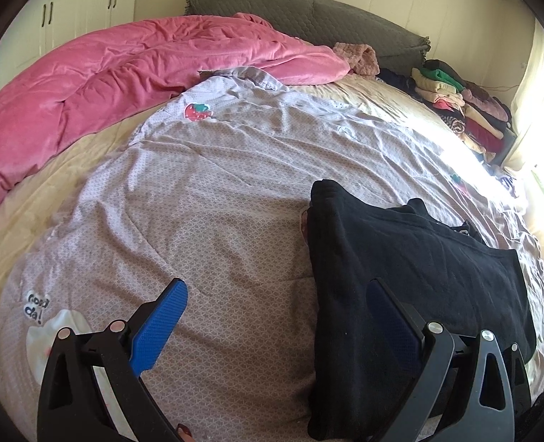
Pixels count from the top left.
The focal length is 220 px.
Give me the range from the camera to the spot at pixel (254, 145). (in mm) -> 294 mm
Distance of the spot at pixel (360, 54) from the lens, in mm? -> 1112 mm
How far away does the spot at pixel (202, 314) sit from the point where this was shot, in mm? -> 144 mm
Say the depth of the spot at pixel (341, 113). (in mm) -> 450 mm
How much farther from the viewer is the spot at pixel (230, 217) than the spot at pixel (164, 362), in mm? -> 87 mm
